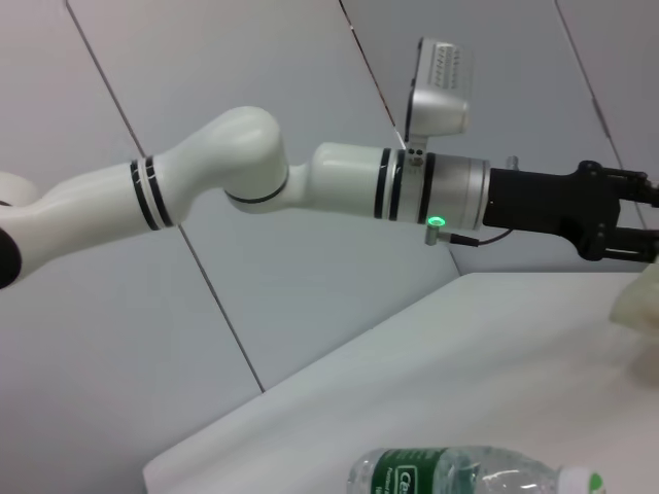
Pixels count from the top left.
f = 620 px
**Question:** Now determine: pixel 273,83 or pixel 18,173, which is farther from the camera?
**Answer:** Pixel 273,83.

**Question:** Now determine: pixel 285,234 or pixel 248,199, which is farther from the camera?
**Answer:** Pixel 285,234.

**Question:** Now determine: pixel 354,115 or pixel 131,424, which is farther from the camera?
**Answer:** Pixel 354,115.

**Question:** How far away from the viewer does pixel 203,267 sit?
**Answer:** 91.0 cm.

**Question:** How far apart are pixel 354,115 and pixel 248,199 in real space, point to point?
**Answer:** 54.1 cm.

